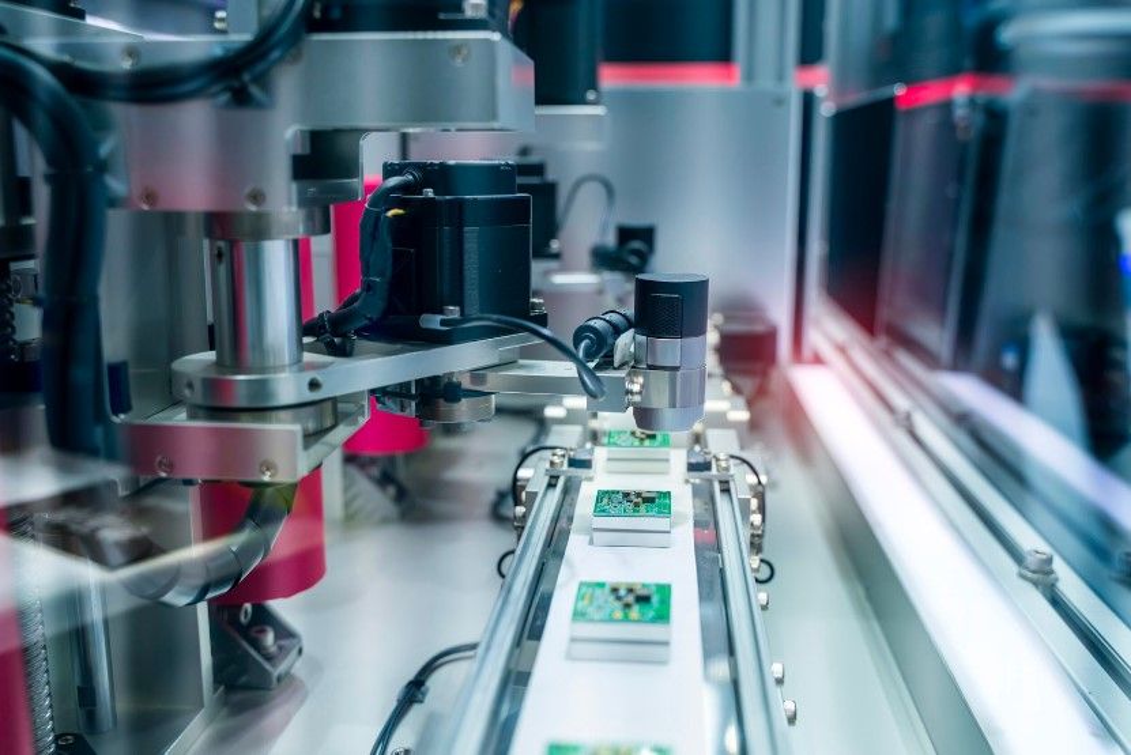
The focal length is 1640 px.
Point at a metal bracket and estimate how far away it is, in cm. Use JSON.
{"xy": [234, 445], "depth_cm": 89.1}
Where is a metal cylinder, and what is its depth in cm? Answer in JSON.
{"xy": [668, 351], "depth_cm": 98.1}
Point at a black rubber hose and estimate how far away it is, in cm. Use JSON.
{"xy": [200, 561], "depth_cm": 97.4}
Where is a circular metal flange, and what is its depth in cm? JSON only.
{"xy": [275, 415], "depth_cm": 90.2}
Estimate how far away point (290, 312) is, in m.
0.92
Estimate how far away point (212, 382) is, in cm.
90.0
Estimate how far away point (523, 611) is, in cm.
100.8
